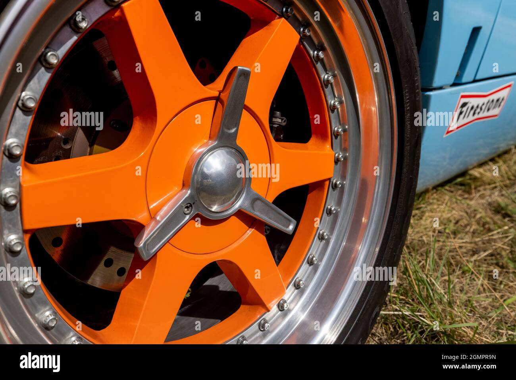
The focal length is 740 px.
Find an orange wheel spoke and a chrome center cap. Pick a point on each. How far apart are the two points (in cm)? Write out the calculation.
Orange wheel spoke: at (83, 191), depth ≈ 66.4 cm
Chrome center cap: at (220, 178), depth ≈ 73.2 cm
Gap in the image plane ≈ 12.1 cm
Depth gap = 73.2 - 66.4 = 6.8 cm
Distance = √(gap in the image plane² + depth gap²) = √(12.1² + 6.8²) = 13.9 cm
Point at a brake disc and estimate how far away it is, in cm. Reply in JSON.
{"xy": [67, 142], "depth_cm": 76.9}
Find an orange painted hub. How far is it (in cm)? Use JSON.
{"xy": [174, 174], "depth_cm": 72.4}
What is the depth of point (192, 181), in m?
0.721
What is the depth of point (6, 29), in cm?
58.3
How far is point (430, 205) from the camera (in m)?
1.254
